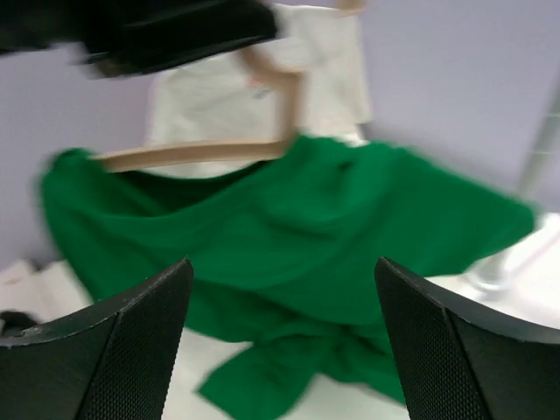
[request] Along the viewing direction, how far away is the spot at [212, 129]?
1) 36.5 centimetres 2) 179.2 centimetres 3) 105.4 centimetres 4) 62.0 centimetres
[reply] 4) 62.0 centimetres
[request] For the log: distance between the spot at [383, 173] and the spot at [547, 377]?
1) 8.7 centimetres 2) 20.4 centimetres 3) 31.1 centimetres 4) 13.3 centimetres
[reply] 2) 20.4 centimetres
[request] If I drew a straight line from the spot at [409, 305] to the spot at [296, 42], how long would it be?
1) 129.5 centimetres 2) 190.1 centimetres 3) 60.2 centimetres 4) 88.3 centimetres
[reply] 3) 60.2 centimetres
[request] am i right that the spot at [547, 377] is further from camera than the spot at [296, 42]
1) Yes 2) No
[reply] 2) No
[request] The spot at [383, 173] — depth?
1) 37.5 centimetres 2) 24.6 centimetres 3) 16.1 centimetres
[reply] 2) 24.6 centimetres
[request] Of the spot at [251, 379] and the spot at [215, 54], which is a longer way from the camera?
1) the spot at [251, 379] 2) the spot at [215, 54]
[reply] 1) the spot at [251, 379]
